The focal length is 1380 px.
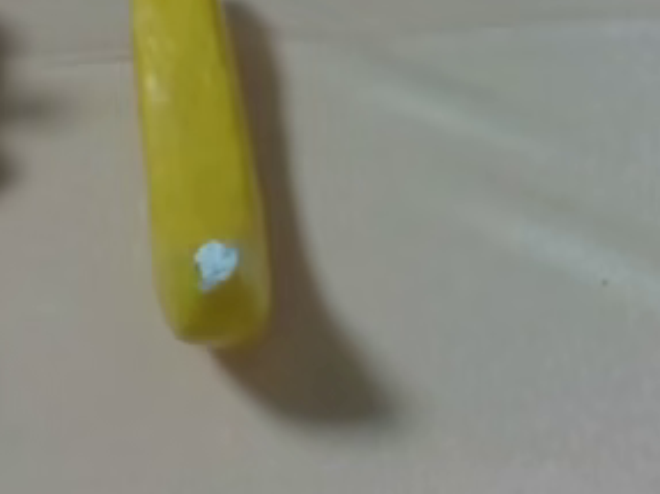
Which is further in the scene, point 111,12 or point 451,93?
point 111,12

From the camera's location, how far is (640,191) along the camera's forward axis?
465mm

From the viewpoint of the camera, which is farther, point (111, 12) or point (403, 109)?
point (111, 12)

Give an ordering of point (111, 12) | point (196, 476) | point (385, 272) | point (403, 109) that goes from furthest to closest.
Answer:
point (111, 12)
point (403, 109)
point (385, 272)
point (196, 476)

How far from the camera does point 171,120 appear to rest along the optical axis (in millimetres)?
449

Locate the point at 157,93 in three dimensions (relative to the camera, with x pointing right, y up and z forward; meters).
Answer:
(-0.057, 0.051, 0.458)

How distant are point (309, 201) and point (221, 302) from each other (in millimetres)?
102

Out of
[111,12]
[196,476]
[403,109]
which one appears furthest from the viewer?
[111,12]

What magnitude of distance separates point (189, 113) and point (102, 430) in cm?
10.4

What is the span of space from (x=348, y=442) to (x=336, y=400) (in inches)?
0.56

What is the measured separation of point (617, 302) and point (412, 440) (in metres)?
0.08

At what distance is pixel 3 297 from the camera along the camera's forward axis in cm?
46.0

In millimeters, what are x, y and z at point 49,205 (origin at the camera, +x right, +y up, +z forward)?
(-97, 14, 482)

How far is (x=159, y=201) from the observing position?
0.43 m

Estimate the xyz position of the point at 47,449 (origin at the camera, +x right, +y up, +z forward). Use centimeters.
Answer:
(-8.5, -6.0, 42.5)

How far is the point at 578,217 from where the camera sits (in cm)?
46.0

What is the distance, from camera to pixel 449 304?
1.454 feet

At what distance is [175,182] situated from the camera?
0.43m

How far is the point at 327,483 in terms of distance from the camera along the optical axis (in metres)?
0.41

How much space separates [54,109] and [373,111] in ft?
0.39

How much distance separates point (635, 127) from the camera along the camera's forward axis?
0.48m

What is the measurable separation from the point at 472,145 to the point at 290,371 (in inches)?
4.25

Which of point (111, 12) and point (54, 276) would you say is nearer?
point (54, 276)
